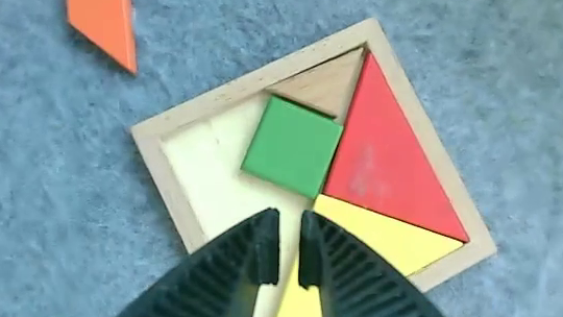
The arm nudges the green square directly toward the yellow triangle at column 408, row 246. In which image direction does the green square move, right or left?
Right.
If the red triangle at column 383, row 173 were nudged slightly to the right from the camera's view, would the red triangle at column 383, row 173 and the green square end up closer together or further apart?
Further apart.
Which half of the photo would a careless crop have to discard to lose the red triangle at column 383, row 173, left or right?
Right.
